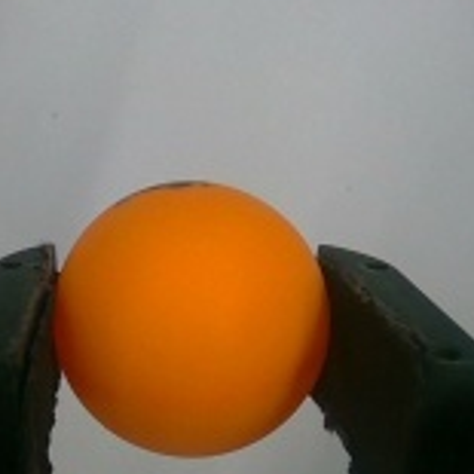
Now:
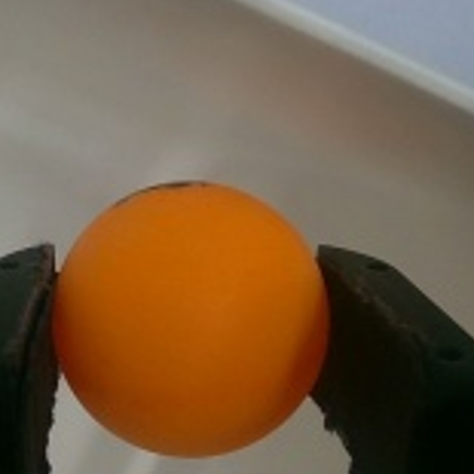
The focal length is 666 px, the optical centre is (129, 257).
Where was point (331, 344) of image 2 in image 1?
on the gripper
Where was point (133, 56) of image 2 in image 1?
hidden
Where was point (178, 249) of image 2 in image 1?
moved
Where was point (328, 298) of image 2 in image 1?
on the gripper
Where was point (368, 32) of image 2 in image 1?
hidden
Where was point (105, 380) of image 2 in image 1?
on the gripper
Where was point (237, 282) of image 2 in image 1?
moved
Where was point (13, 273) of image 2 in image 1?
on the gripper
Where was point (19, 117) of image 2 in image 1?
out of view
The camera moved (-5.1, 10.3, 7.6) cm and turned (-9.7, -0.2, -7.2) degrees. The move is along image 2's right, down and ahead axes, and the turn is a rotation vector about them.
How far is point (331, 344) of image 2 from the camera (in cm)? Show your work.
In image 1: it moves with the camera, so can't triangulate
Depth ≈ 8.8 cm
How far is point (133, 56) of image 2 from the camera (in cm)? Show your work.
In image 1: hidden, so can't triangulate
Depth ≈ 21.7 cm
